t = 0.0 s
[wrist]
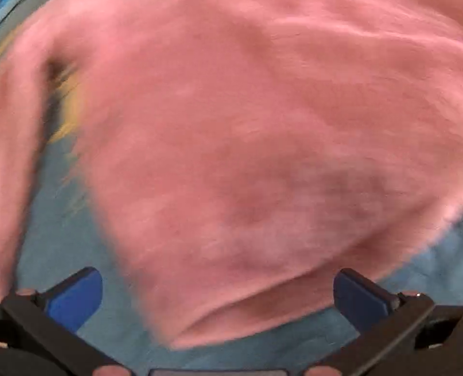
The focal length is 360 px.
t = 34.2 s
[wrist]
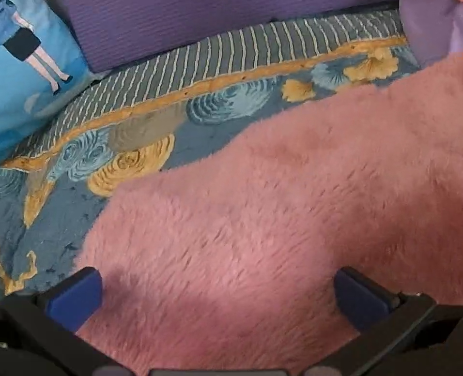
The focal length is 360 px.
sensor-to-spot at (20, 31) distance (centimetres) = 37.8
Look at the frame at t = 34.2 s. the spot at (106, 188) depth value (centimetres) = 34.7
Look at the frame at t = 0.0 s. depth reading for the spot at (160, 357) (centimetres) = 20.6
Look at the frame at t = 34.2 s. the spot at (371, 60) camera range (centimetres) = 38.8
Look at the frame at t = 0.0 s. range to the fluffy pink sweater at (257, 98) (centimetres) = 22.7
